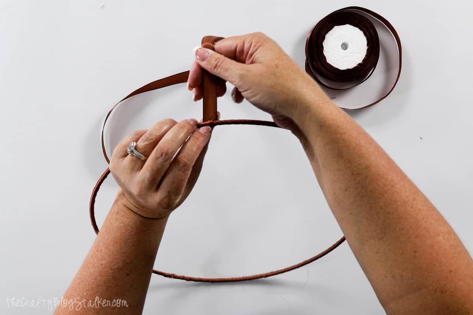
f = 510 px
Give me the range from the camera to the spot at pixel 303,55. 59.4cm
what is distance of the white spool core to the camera 59.7cm
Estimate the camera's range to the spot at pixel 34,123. 57.7cm
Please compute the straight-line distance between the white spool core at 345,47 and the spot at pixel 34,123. 37.2cm
